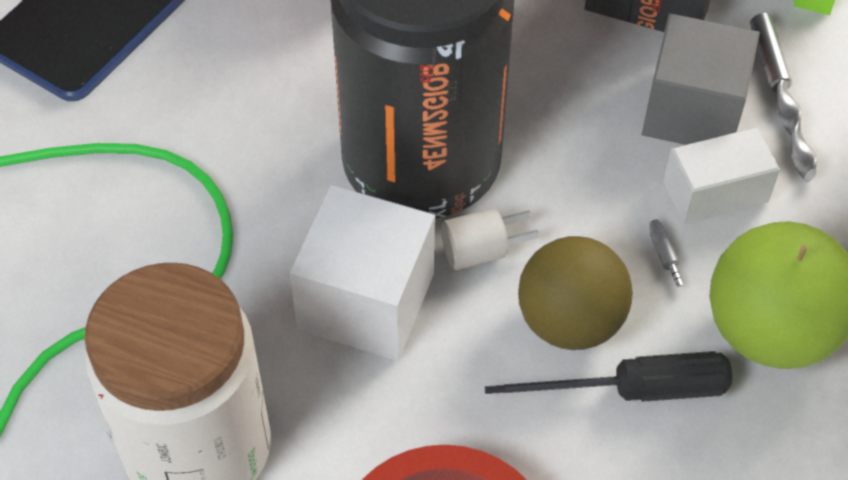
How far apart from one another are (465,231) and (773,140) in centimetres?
19.2

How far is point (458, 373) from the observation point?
29.19 inches

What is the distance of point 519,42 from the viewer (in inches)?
33.87

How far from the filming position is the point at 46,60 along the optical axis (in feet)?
2.76

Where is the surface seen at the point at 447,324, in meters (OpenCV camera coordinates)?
(0.012, 0.043, 0.757)

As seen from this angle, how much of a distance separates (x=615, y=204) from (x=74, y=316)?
291mm

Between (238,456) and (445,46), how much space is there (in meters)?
0.21

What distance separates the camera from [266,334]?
2.471 feet

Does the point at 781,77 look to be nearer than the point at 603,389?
No

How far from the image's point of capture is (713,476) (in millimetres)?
712

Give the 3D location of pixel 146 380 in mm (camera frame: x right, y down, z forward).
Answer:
(-114, 58, 606)

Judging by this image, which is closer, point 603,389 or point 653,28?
point 603,389

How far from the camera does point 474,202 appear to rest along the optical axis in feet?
2.59

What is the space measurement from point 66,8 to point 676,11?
1.159 ft

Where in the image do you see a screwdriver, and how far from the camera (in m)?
(650, 378), 0.717 m

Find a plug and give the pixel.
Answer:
(665,250)

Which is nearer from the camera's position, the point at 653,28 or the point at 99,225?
the point at 99,225

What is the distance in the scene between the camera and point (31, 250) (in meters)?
0.78

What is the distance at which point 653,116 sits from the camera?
0.81 m
